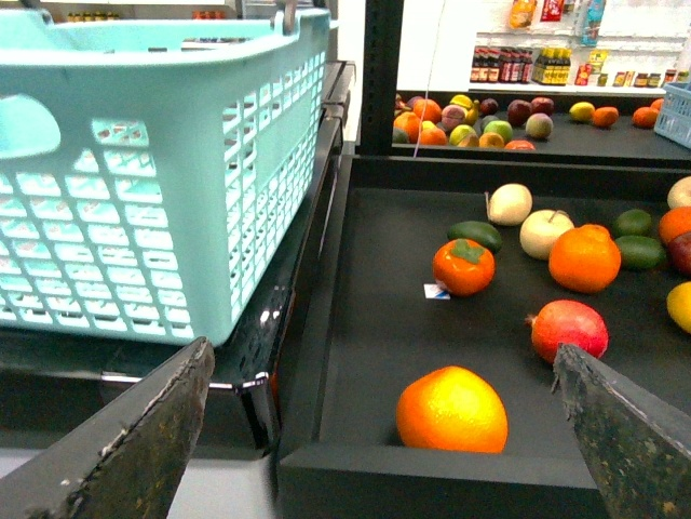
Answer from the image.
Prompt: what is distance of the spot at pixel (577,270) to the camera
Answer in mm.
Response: Somewhere near 604 millimeters.

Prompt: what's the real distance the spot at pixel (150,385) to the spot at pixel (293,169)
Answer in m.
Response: Around 0.335 meters, point to point.

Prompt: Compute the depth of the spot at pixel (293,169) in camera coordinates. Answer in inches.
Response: Approximately 15.6 inches.

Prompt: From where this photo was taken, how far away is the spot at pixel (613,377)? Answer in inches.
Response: I'd say 3.4 inches.

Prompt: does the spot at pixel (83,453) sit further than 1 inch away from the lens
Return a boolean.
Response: true

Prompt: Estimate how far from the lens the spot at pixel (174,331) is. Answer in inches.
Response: I'd say 10.5 inches.

